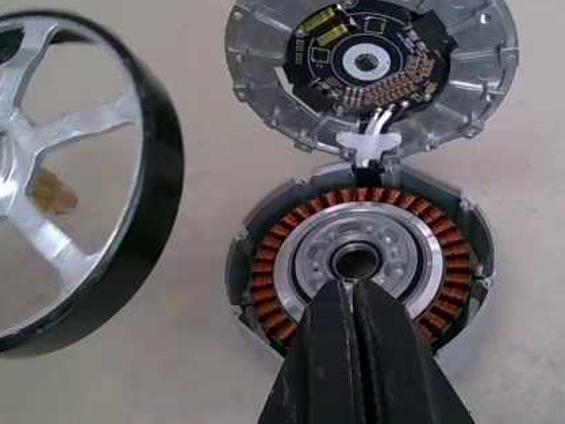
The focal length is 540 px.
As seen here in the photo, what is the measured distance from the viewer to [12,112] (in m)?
0.117

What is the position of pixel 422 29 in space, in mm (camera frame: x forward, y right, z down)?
(156, 41, -54)

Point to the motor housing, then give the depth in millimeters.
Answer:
(360, 259), 181 millimeters

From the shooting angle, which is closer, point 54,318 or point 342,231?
point 54,318

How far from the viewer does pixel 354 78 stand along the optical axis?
0.177m

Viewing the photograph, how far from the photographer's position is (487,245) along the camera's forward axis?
170mm

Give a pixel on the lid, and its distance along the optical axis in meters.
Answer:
(371, 41), 0.164 meters

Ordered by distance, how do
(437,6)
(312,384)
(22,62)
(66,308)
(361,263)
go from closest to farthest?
(312,384) < (66,308) < (22,62) < (437,6) < (361,263)

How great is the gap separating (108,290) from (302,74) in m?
0.108

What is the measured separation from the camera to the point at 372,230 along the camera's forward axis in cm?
18.5

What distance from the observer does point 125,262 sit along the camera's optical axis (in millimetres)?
98

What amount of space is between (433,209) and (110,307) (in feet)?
0.408

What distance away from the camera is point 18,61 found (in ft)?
0.398

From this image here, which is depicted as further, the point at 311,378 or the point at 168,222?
the point at 168,222

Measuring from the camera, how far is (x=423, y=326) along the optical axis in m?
0.161

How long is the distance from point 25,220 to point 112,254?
2.9 cm

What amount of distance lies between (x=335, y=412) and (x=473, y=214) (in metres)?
0.131

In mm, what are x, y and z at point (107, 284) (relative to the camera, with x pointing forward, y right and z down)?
(97, -32, 13)

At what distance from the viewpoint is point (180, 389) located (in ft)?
0.620
